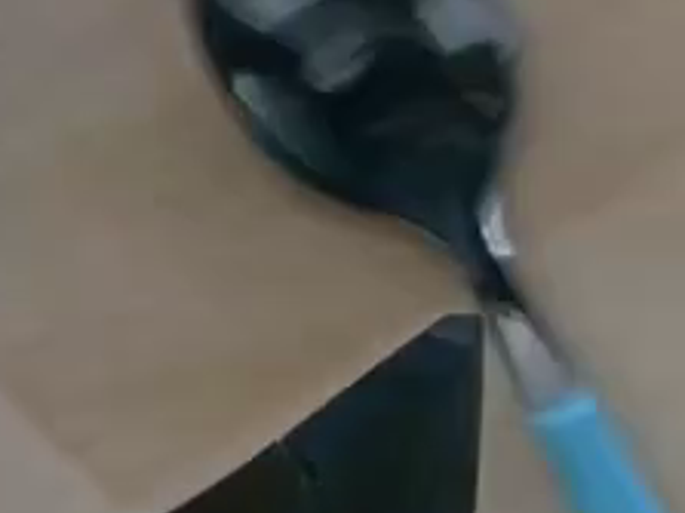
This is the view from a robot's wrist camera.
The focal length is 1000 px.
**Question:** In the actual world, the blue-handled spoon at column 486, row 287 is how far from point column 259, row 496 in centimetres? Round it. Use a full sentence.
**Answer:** Between the blue-handled spoon at column 486, row 287 and point column 259, row 496, the distance is 7cm.

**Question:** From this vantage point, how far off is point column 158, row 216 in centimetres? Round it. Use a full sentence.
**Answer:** The camera depth at point column 158, row 216 is 13cm.

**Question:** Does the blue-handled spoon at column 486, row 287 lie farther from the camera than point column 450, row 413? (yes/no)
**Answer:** Yes

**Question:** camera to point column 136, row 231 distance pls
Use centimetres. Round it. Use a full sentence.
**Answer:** Relative to the camera, point column 136, row 231 sits at a depth of 13cm.

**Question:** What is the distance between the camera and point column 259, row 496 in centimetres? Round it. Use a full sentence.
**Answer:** Point column 259, row 496 is at a depth of 7cm.

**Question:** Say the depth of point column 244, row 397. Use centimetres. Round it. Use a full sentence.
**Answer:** In camera coordinates, point column 244, row 397 has a depth of 14cm.

